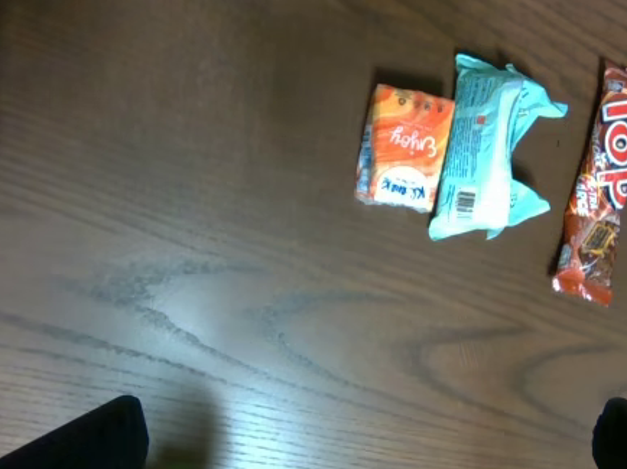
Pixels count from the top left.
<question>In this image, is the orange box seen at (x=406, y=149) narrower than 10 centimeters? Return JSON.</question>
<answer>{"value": true}</answer>
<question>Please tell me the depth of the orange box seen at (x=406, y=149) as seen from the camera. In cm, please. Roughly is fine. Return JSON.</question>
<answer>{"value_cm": 30}</answer>
